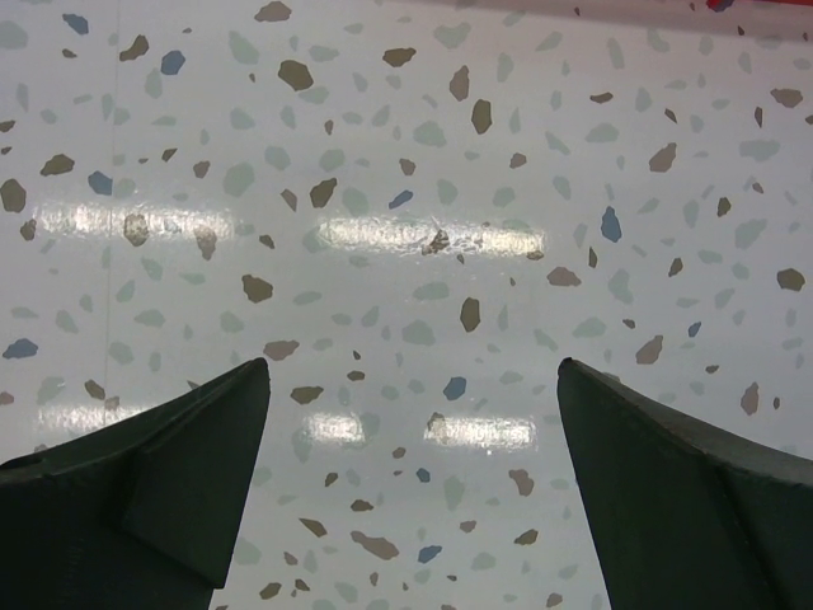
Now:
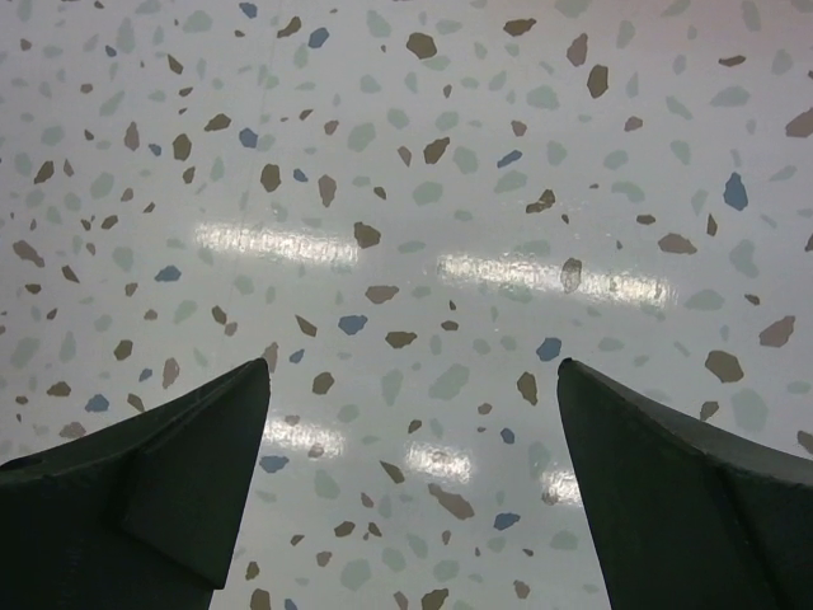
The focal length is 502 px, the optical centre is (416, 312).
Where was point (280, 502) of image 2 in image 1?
hidden
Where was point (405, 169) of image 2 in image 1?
[292, 214]
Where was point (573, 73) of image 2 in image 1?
[457, 107]
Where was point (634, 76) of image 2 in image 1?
[515, 112]
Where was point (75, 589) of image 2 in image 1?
on the gripper
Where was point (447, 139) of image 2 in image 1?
[334, 180]
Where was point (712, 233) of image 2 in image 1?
[592, 265]
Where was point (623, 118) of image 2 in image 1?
[508, 155]
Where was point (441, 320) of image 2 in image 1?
[347, 371]
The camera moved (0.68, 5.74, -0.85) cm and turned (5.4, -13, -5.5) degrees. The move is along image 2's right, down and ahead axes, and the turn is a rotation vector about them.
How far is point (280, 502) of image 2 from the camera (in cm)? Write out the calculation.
Match in image 1: hidden, so can't triangulate
Estimated depth ≈ 31.5 cm
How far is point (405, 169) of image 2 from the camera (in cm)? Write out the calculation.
Match in image 1: (292, 214)
Lens distortion: small
Without the rotation = (292, 214) rotated by (-5.4, 13, 5.5) degrees = (416, 259)
Parallax in y = 259 − 169 = 90 px
Pixels from centre = 259 − 312 = -53 px
Depth = (focal length × move down − pixels from centre × move ahead) / parallax = (502 × 5.74 − (-53) × (-0.85)) / 90 = (2881.48 − 45.05) / 90 = 2836.43 / 90 = 31.5 cm
